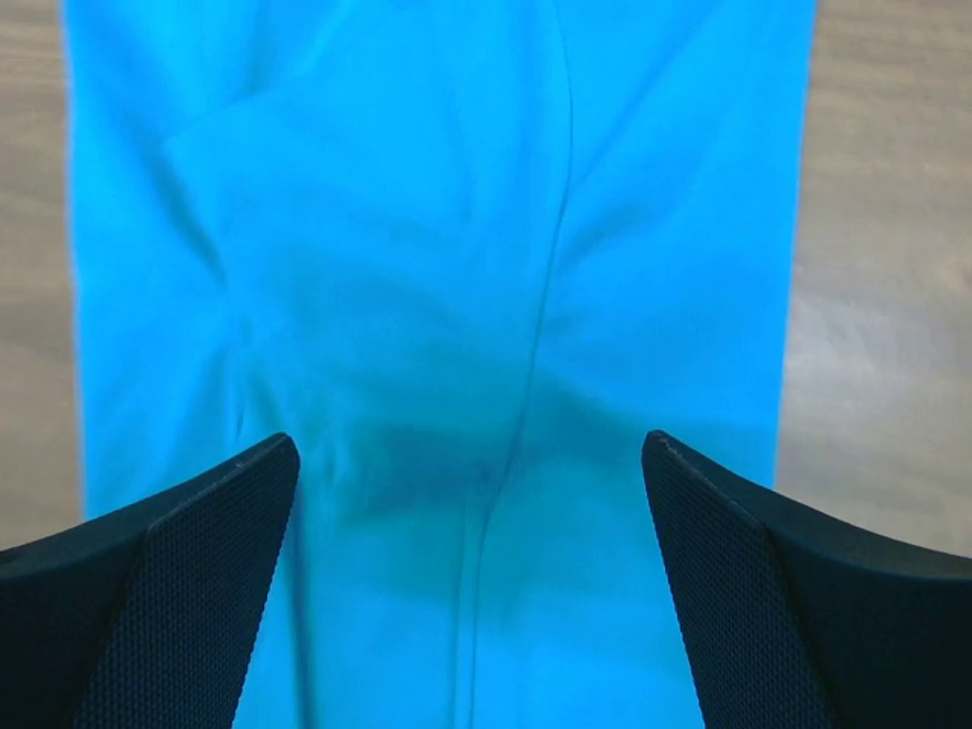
Operator: How much lateral travel brings the tool tip in line with the teal cloth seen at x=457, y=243?
Robot: 0.004 m to the left.
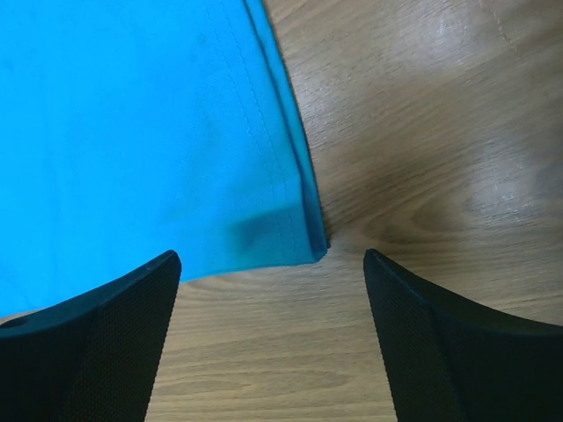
Operator: How much lateral travel brings the tool tip in line with the teal cloth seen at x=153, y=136?
Robot: 0.060 m to the left.
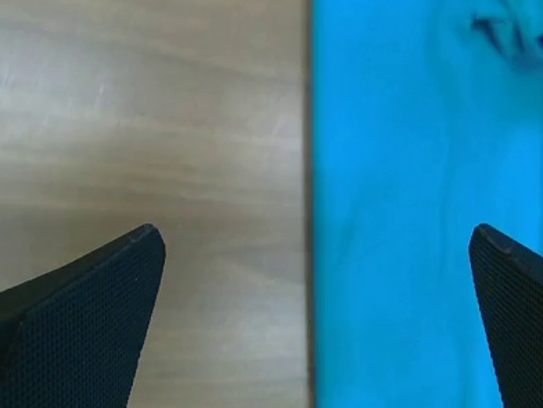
Operator: How much lateral travel brings the tool tip in line with the teal cloth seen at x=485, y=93?
Robot: 0.084 m to the right.
